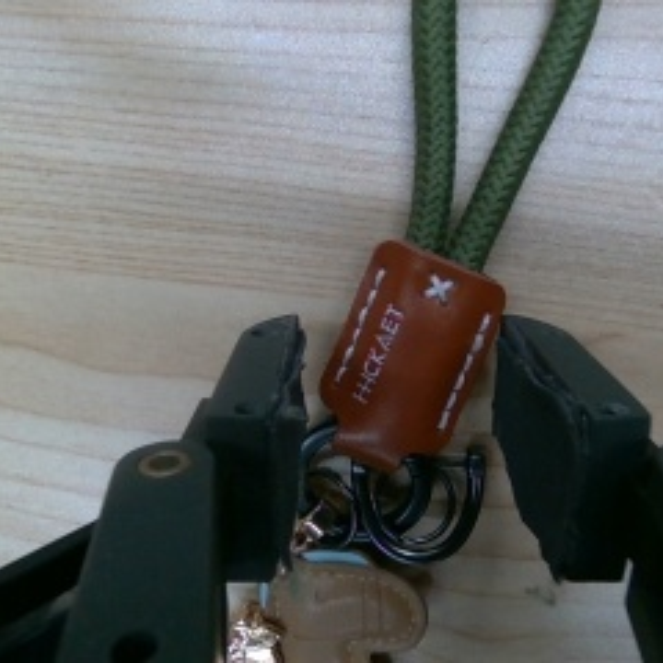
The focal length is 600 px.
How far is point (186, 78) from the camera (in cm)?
10.9
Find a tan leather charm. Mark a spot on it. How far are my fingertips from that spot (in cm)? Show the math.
Where the fingertips would meet: at (399, 365), depth ≈ 11.2 cm
Tan leather charm: at (349, 617), depth ≈ 12.0 cm
Forward = object depth - fingertip depth = 12.0 - 11.2 = 0.8 cm
Right of the fingertips ≈ -0.9 cm
Down from the fingertips ≈ 5.1 cm
Distance = √(forward² + right² + down²) = √(0.8² + (-0.9)² + 5.1²) = 5.2 cm
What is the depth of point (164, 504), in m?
0.063
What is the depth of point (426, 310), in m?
0.101
